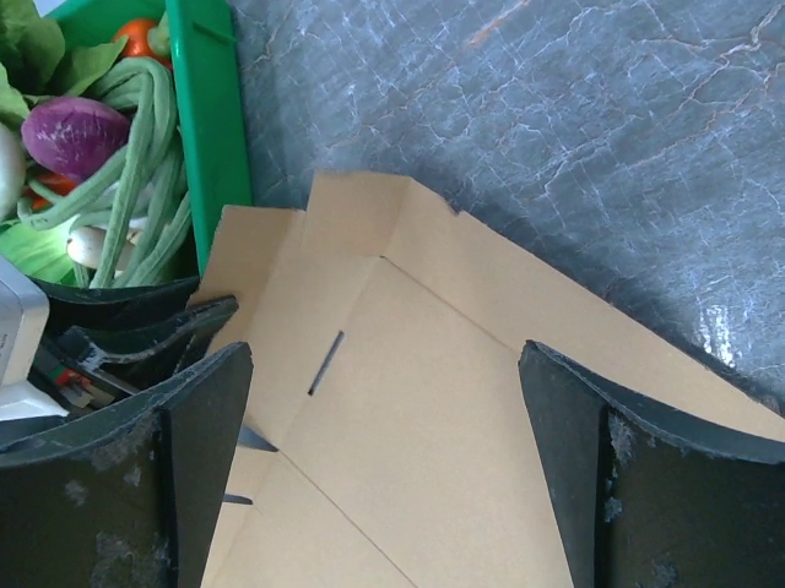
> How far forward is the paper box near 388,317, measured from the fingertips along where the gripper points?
0.11 m
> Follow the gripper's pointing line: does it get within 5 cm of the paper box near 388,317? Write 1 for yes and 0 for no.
0
